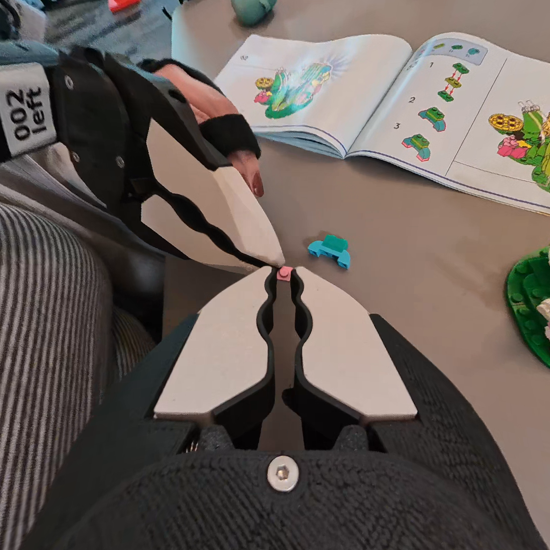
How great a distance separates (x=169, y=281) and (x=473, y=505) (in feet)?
0.749

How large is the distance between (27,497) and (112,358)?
0.300ft

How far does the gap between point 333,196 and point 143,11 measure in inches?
122.25

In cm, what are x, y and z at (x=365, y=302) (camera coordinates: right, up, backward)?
(6.1, -1.9, -17.7)

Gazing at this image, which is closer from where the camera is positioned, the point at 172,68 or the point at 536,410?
the point at 536,410

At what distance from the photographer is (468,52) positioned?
21.0cm

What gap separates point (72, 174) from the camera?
0.249 meters

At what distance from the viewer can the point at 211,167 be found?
5.07 inches

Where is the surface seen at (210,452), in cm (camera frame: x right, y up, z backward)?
(-1.2, -3.5, -5.2)

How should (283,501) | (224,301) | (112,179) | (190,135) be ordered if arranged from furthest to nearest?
1. (112,179)
2. (190,135)
3. (224,301)
4. (283,501)

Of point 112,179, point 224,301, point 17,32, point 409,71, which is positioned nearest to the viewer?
point 224,301

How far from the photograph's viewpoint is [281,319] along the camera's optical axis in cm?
19.0

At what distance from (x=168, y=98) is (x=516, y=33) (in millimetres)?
290

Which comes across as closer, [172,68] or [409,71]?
[172,68]

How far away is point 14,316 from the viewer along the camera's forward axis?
0.490 ft

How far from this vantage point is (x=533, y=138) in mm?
183

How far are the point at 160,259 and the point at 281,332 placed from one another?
8.85 inches

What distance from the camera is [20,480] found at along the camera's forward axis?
0.407 ft

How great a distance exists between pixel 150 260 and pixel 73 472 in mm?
303

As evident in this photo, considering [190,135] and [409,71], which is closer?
[190,135]

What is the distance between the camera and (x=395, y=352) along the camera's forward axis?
0.255ft

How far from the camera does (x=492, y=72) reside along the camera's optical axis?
205 mm

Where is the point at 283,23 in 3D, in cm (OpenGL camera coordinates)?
(1.1, 29.0, -32.7)
